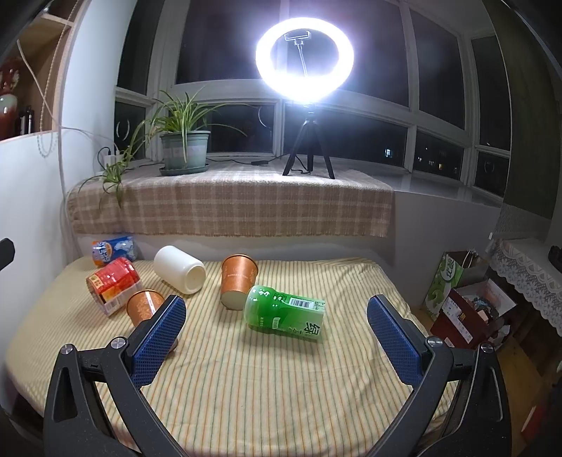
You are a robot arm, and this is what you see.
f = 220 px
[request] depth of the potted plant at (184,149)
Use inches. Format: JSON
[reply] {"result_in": 16.6}
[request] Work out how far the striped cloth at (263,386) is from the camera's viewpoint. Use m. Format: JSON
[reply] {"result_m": 0.220}
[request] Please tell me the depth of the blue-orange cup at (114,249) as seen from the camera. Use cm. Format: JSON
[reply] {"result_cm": 41.6}
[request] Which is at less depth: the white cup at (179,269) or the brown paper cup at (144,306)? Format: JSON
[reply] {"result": "brown paper cup"}
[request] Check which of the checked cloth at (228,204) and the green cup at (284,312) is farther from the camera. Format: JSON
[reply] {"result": "checked cloth"}
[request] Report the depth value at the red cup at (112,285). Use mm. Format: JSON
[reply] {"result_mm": 279}
